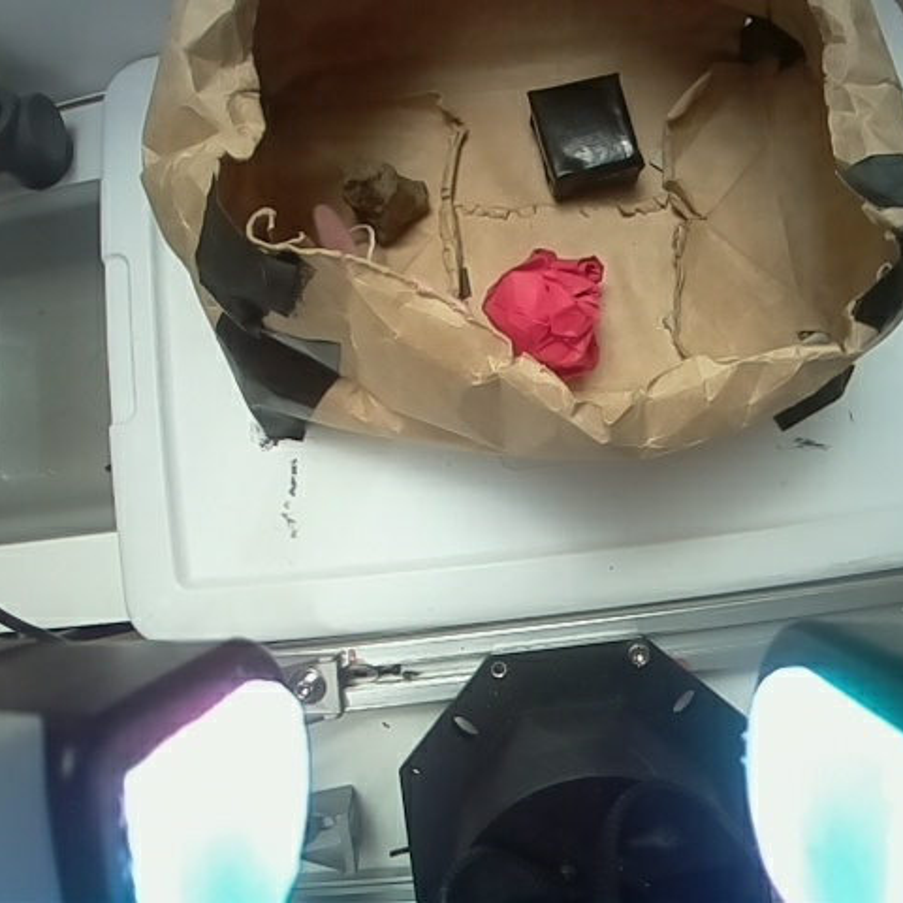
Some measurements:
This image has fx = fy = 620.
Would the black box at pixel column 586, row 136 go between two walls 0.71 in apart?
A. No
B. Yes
A
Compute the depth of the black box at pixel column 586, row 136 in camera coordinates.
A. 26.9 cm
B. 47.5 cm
A
